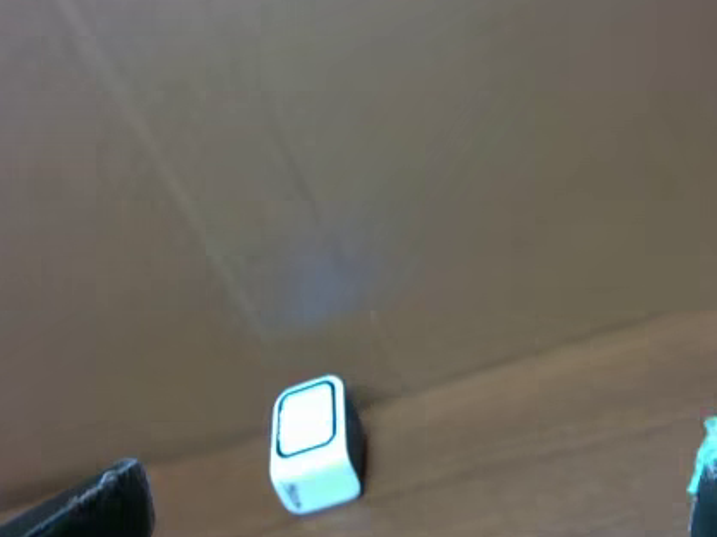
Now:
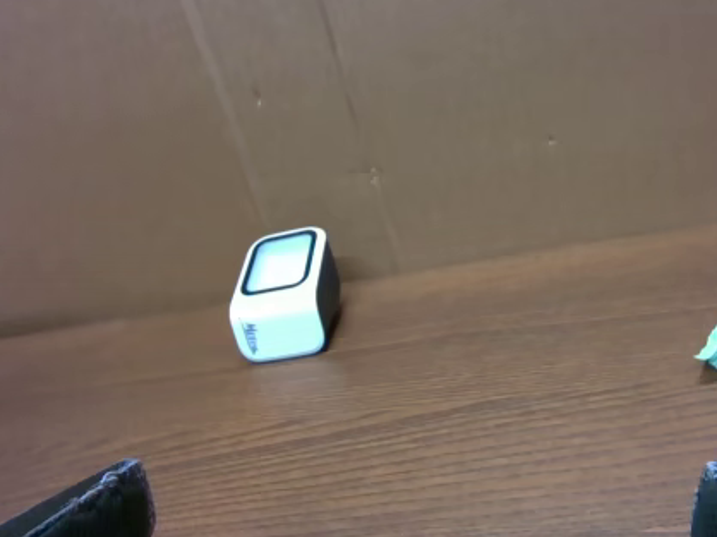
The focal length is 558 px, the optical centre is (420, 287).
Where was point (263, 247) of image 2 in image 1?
[287, 402]
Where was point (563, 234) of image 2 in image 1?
[552, 340]
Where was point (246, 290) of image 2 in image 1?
[281, 453]
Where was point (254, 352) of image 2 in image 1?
[298, 507]
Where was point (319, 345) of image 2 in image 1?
[357, 492]
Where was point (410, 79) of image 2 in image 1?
[394, 235]
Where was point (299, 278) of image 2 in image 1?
[328, 436]
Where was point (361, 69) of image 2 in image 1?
[348, 232]
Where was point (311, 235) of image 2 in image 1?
[329, 386]
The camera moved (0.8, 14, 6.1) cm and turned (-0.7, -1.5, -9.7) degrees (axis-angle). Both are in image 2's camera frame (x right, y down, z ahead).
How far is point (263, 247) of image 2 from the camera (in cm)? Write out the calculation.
Same point in image 1: (287, 402)
Lens distortion: small
Corrected for the turn = (287, 402) rotated by (0.7, 1.5, 9.7) degrees = (286, 372)
Parallax in y = 372 - 247 = 125 px
Pixels from centre = 372 - 287 = 85 px
Depth = (focal length * move down - pixels from centre * move ahead) / parallax = (558 * 14 - 85 * 6.1) / 125 = (7812 - 518.5) / 125 = 7293.5 / 125 = 58.3 cm
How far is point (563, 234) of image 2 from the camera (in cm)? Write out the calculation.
Same point in image 1: (552, 340)
Lens distortion: small
Corrected for the turn = (552, 340) rotated by (0.7, 1.5, 9.7) degrees = (557, 356)
Parallax in y = 356 - 234 = 122 px
Pixels from centre = 356 - 287 = 69 px
Depth = (focal length * move down - pixels from centre * move ahead) / parallax = (558 * 14 - 69 * 6.1) / 122 = (7812 - 420.9) / 122 = 7391.1 / 122 = 60.6 cm
